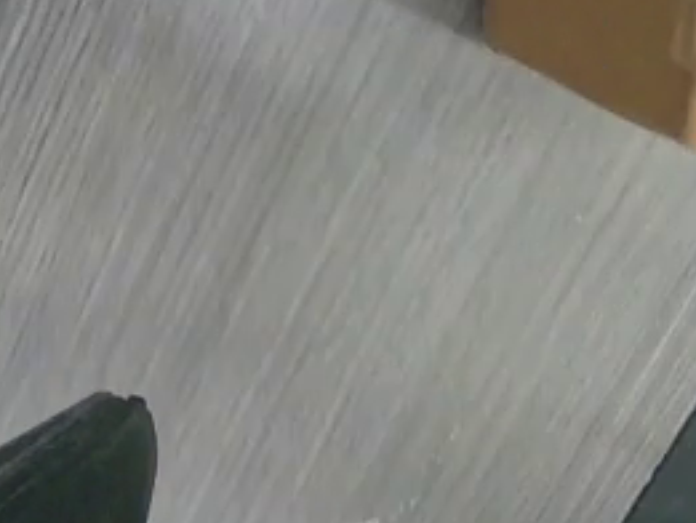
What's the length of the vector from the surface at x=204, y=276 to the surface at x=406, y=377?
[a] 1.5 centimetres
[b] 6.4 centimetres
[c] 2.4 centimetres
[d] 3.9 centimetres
b
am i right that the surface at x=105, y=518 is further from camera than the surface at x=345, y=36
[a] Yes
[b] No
b
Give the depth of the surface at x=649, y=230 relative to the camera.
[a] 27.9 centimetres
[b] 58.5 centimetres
a
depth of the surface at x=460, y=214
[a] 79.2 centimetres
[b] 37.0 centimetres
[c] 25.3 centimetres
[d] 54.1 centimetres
c
